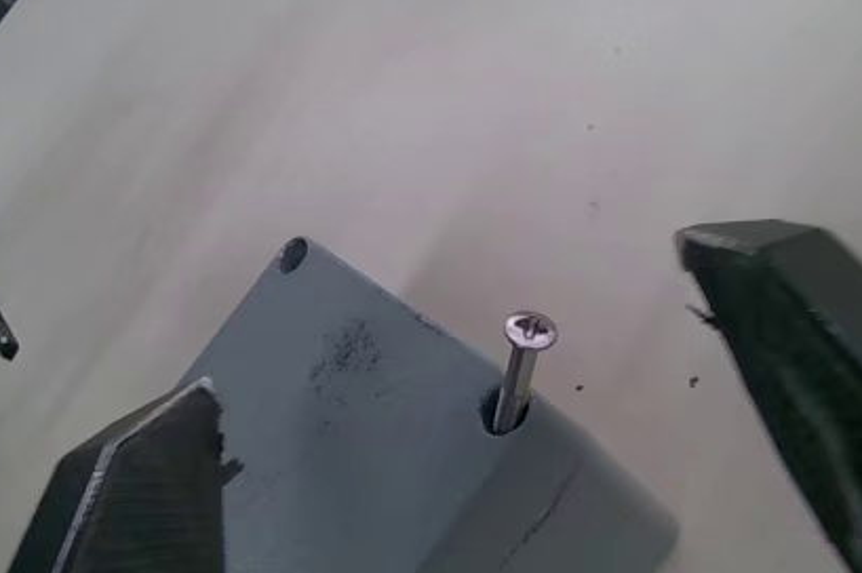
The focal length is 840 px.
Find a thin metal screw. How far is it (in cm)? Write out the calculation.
Location: (530, 329)
Opposite edges: (491, 425), (537, 314)
Apparent size = √((537 - 491)² + (425 - 314)²) = 120 px
Physical size ≈ 1.7 cm
Depth = focal length · physical size / apparent size = 840 · 1.7 / 120 = 11.9 cm
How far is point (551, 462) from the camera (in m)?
0.117
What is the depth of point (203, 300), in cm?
25.6
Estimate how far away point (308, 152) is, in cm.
26.1
